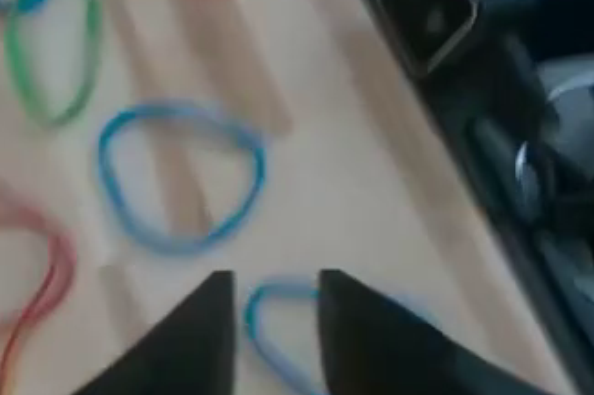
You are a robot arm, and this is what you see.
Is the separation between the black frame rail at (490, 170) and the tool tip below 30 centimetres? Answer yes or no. yes
